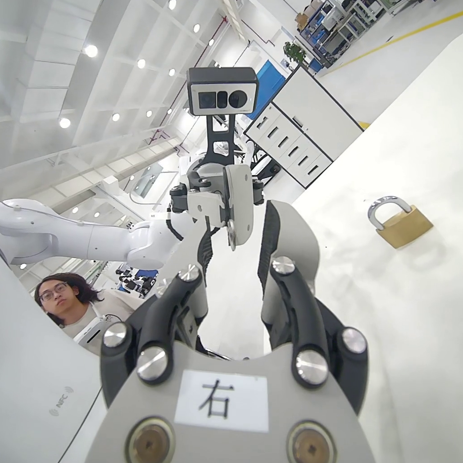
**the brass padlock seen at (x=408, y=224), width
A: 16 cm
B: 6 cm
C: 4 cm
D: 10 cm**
B

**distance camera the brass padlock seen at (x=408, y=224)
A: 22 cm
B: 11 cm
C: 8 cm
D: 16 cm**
A

